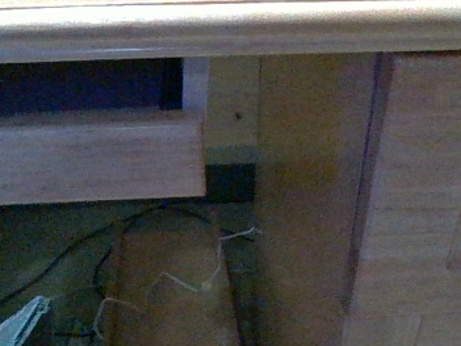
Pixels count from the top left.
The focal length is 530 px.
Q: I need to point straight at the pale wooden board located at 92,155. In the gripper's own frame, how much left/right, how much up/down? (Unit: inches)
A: In the gripper's own frame, pointing the fingers straight at the pale wooden board located at 92,155 calls for a shift of 3.1 inches to the left and 2.1 inches down.
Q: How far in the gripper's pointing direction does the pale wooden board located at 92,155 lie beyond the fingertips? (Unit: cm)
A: Around 18.5 centimeters to go.
